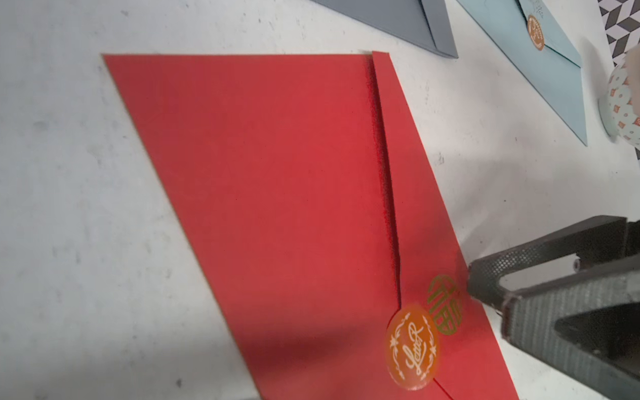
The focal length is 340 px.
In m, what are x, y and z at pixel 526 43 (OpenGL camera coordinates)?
(0.178, 0.126, -0.273)

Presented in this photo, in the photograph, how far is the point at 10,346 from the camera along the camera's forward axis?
0.08m

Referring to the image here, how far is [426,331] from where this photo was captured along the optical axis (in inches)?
5.38

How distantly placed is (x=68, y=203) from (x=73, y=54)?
3.6 centimetres

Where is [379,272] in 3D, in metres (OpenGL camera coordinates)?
(0.025, -0.028, -0.132)

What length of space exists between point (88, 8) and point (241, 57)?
0.127ft

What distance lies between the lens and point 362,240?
0.13 metres

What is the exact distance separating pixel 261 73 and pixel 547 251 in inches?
5.44

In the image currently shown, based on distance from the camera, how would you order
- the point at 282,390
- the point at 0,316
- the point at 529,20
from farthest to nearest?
the point at 529,20 > the point at 282,390 > the point at 0,316

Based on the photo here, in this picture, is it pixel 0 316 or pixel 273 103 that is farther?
pixel 273 103

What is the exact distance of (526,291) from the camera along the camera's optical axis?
0.316 ft

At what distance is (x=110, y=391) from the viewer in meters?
0.09

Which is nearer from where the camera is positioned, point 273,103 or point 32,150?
point 32,150

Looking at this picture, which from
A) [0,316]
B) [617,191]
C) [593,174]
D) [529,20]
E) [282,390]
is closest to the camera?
[0,316]

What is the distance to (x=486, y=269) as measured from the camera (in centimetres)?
14.4

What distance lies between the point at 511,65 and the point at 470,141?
105mm

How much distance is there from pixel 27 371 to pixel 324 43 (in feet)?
0.43

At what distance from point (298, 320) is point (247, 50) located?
0.288 ft

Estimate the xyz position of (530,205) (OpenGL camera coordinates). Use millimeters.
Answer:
(149, -3, -217)

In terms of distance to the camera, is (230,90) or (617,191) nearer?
(230,90)

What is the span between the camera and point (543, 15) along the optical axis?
0.31 m

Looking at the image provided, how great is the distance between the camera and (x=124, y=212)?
0.316 feet

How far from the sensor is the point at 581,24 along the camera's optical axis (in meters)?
0.40
